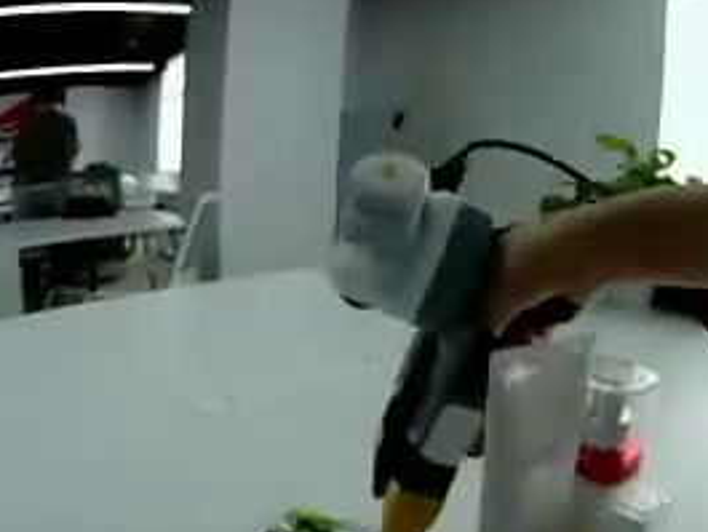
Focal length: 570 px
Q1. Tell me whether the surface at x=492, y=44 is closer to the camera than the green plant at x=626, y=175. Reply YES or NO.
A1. NO

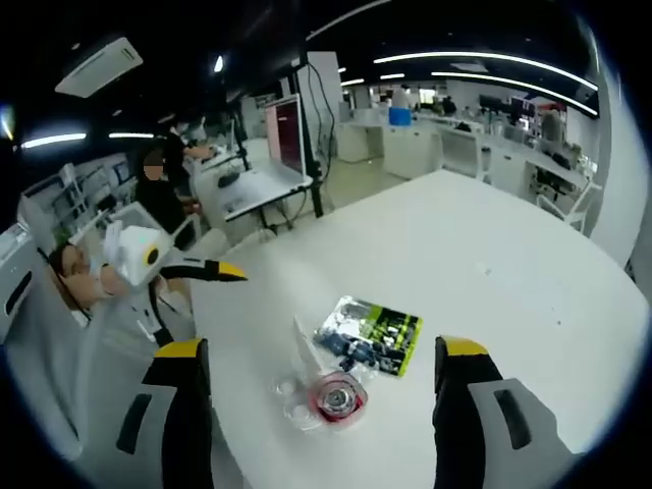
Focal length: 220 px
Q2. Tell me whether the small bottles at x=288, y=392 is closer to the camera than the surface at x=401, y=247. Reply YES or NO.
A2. YES

